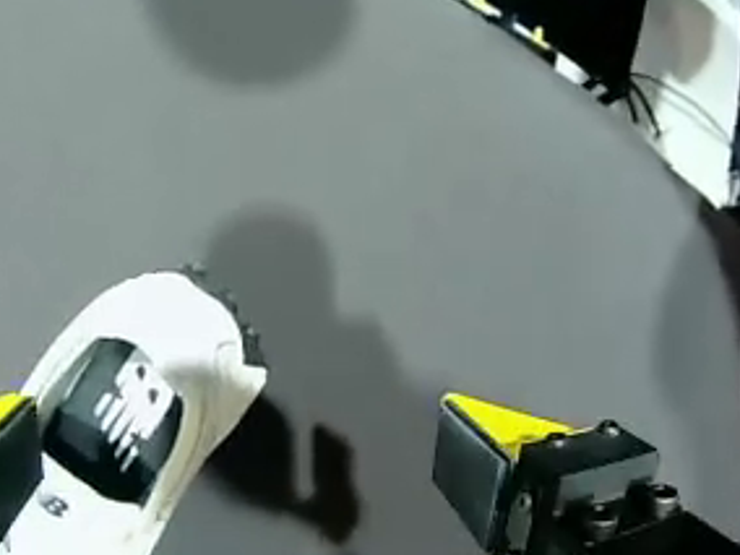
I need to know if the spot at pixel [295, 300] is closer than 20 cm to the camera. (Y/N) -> N
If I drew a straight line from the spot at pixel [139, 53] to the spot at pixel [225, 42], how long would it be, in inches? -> 2.2 in
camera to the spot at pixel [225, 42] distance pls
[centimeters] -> 31.0 cm
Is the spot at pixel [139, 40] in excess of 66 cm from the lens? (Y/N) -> N
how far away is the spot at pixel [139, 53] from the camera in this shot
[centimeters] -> 29.8 cm
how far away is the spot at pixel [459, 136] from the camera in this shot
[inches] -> 13.2 in
